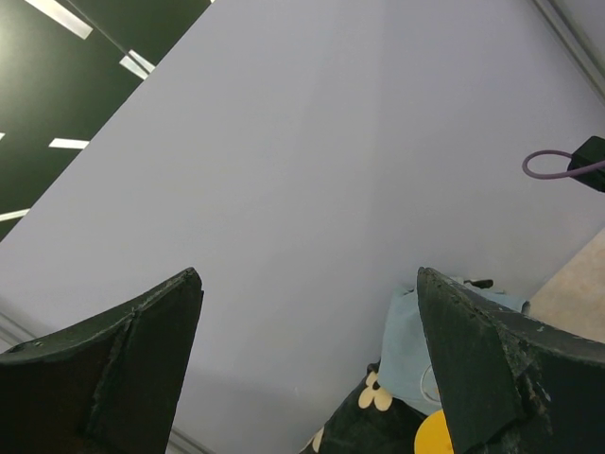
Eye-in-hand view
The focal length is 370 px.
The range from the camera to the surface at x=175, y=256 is 77.8 centimeters.
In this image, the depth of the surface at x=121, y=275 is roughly 77.4 centimeters.
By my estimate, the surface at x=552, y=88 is 78.4 centimeters from the camera.
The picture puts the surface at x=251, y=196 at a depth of 76.9 centimeters.
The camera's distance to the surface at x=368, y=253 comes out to 81.8 centimeters.
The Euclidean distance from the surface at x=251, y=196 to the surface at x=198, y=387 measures 45.7 centimeters.
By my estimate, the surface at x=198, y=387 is 84.2 centimeters from the camera.
